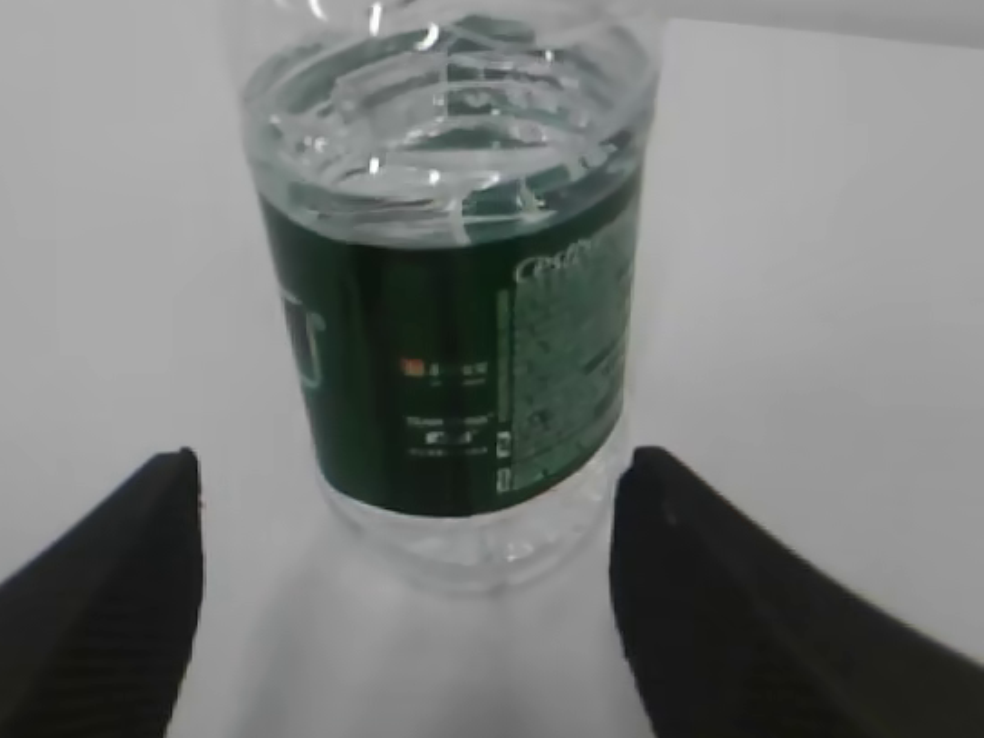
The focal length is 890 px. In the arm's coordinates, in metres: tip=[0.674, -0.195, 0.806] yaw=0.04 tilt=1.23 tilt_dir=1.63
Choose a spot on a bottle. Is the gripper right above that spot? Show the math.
Bottle: at (450, 309)
Where the gripper would land: (407, 651)
Error right in the picture ≈ 0.008 m
Error up in the picture ≈ 0.016 m
Picture right, in the arm's axes = (cos(yaw), sin(yaw)) = (cos(0.04), sin(0.04)) = (0.999, 0.040)
Picture up, in the arm's axes = (-sin(yaw), cos(yaw)) = (-0.040, 0.999)
Move = error right * picture right + error up * picture up = 0.008 * (0.999, 0.040) + 0.016 * (-0.040, 0.999) = (0.007, 0.016) m
New position = tip + move = (0.674, -0.195) + (0.007, 0.016) = (0.681, -0.179) m
Distance to move = sqrt(0.007^2 + 0.016^2) = 0.017 m
Lined up (within 0.02 m)? 0.017 < 0.02, so yes
